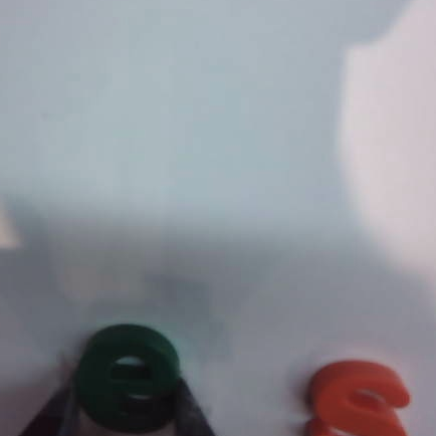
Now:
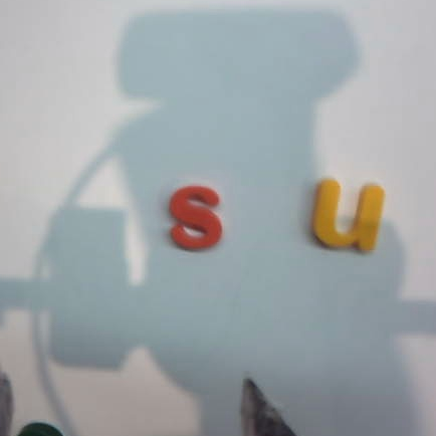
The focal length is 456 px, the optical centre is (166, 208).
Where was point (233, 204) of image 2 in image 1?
[424, 394]
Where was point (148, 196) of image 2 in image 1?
[268, 374]
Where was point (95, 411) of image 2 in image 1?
out of view
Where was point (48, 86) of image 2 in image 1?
[85, 183]
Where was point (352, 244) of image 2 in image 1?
out of view
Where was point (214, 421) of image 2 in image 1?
out of view
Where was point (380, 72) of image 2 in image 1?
out of view
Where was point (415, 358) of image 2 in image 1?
out of view
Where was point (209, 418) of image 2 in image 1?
out of view
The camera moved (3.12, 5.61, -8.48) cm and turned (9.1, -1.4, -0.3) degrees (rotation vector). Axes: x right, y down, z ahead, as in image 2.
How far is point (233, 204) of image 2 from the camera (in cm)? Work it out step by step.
Match in image 1: (424, 394)
Lens distortion: small
Corrected for the turn = (424, 394) rotated by (-9.1, 1.4, 0.3) degrees = (460, 490)
Shift in y = 490 - 204 = 286 px
Pixels from centre = 490 - 208 = 282 px
Depth = (focal length * move down - pixels from centre * move ahead) / shift = (456 * 5.61 - 282 * (-8.48)) / 286 = (2558.16 - (-2391.36)) / 286 = 4949.52 / 286 = 17.3 cm
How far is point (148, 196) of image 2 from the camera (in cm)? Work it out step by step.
Match in image 1: (268, 374)
Lens distortion: small
Corrected for the turn = (268, 374) rotated by (-9.1, 1.4, 0.3) degrees = (287, 464)
Shift in y = 464 - 196 = 268 px
Pixels from centre = 464 - 208 = 256 px
Depth = (focal length * move down - pixels from centre * move ahead) / shift = (456 * 5.61 - 256 * (-8.48)) / 268 = (2558.16 - (-2170.88)) / 268 = 4729.04 / 268 = 17.6 cm
